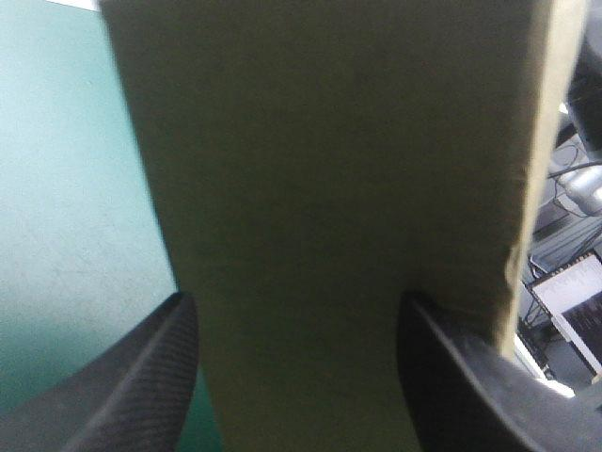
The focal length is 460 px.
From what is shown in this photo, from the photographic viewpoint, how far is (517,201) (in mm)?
101

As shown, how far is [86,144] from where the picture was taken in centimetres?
49.4

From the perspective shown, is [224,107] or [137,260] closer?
[224,107]

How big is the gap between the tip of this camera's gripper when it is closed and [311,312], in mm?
10

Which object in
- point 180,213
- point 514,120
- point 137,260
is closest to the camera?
point 514,120

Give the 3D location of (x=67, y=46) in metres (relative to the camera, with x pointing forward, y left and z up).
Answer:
(0.579, 0.283, 0.193)

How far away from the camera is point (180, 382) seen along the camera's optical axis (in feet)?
0.338

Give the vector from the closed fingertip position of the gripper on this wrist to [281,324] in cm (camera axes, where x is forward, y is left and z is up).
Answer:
(1.5, 0.6, -0.4)

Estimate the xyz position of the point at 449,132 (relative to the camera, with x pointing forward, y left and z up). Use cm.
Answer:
(9.9, -3.2, 1.5)

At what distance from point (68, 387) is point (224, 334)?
0.235 ft

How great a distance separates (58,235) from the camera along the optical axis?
0.398 m

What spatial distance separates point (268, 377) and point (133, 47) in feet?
0.337

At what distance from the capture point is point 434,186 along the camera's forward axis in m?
0.104

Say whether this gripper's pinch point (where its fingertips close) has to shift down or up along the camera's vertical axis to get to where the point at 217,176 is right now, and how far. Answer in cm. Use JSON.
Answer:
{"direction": "up", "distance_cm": 3.8}

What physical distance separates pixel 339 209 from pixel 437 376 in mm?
43

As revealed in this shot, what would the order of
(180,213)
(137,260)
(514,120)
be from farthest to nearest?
(137,260)
(180,213)
(514,120)

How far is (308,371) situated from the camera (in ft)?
0.458

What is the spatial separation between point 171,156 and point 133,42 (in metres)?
0.029

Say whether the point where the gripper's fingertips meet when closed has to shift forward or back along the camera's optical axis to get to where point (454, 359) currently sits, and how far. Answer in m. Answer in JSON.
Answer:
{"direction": "back", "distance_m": 0.035}

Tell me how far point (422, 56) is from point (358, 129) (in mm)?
20

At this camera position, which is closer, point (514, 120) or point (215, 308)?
point (514, 120)

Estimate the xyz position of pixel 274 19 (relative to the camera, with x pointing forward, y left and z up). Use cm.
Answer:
(10.0, 0.5, 3.9)

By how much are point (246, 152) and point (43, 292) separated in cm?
31.0

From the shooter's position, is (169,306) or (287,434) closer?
(169,306)

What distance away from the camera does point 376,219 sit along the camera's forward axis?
0.112 metres

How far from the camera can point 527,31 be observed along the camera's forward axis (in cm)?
8.8

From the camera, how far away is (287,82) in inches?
4.14
